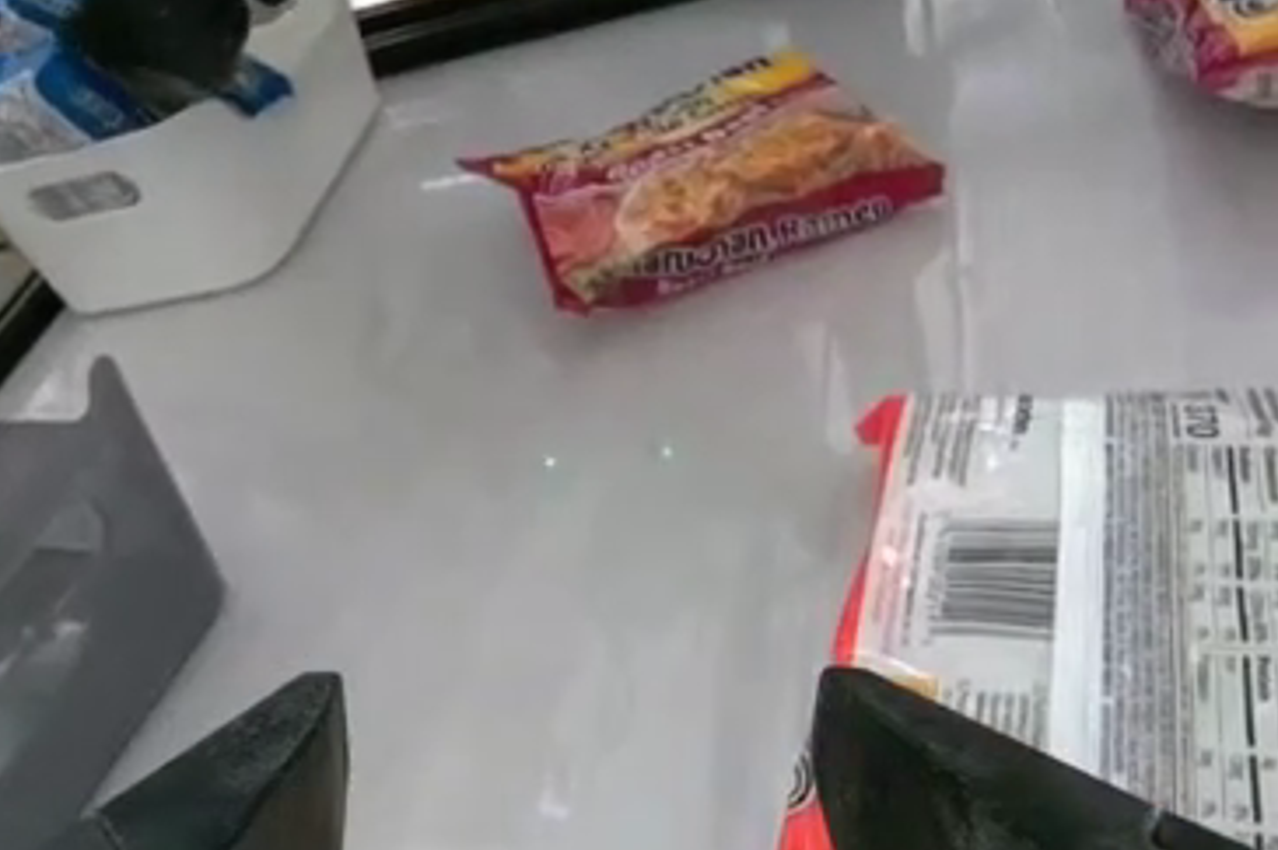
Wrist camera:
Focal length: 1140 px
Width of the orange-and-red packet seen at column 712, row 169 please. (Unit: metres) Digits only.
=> 0.118
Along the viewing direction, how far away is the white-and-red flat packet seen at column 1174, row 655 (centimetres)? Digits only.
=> 20.2
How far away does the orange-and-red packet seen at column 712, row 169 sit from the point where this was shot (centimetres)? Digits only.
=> 37.1
